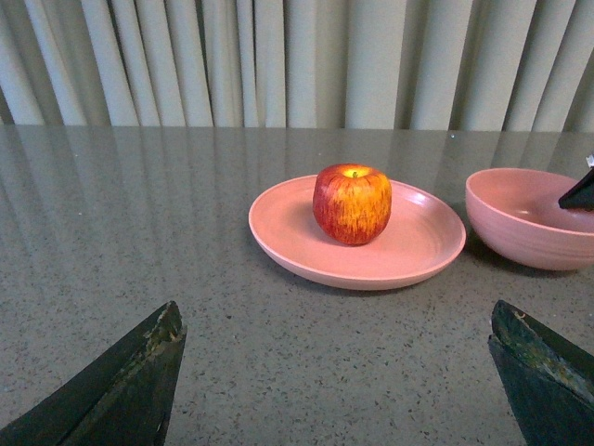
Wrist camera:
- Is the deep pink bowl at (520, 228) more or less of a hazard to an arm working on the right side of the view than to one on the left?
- more
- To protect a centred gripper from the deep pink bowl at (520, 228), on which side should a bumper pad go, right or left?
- right
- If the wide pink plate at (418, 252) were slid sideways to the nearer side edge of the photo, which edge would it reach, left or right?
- right
